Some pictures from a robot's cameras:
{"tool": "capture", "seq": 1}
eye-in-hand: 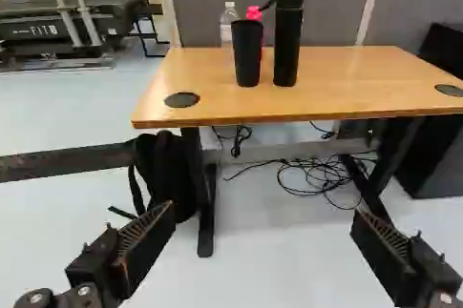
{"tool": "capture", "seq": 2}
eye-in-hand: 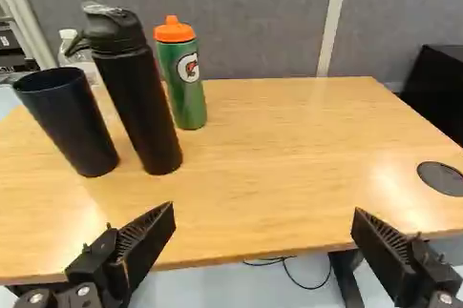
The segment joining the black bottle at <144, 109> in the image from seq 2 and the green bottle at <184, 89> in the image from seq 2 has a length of 0.148 metres.
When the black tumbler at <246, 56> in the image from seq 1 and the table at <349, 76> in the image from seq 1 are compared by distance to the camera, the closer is the black tumbler.
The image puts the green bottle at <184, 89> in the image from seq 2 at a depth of 0.462 metres.
